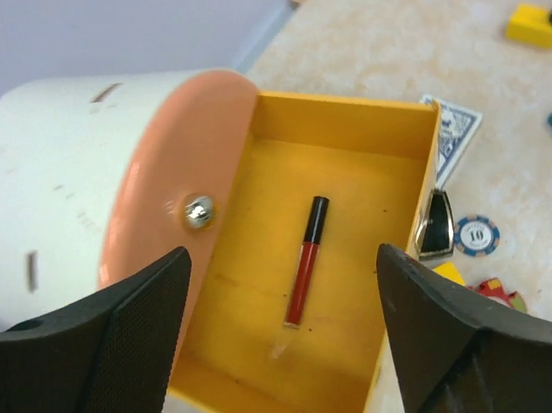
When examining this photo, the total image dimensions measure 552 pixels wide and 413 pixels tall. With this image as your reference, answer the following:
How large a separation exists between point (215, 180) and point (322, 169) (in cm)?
11.5

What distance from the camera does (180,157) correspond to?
0.696 ft

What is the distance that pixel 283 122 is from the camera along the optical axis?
0.312 meters

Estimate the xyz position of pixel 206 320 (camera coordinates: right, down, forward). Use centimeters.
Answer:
(-5.8, 9.6, 31.8)

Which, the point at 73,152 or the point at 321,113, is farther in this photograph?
the point at 321,113

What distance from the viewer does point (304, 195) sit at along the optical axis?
323mm

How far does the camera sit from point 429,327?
3.72 inches

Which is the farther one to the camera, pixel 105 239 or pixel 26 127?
pixel 26 127

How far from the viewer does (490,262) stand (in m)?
0.343

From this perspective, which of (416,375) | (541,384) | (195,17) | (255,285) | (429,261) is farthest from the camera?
(195,17)

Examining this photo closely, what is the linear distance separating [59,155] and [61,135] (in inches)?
0.60

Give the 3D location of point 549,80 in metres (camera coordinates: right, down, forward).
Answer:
(0.279, -0.128, 0.374)

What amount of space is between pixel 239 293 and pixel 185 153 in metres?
0.146

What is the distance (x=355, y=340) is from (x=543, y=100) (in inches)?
12.21

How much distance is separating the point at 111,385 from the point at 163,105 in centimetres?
15.8

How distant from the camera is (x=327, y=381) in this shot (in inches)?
10.63

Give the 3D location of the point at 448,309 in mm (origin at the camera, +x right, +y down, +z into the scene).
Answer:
(39, 23, 84)

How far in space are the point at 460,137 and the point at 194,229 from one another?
28.7 centimetres

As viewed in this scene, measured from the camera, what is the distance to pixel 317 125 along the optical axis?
298 millimetres

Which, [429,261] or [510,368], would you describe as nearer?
[510,368]

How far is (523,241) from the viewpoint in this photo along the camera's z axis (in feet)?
1.111

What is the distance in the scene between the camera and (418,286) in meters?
0.101

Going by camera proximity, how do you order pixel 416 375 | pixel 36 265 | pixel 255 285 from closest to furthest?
pixel 416 375, pixel 36 265, pixel 255 285
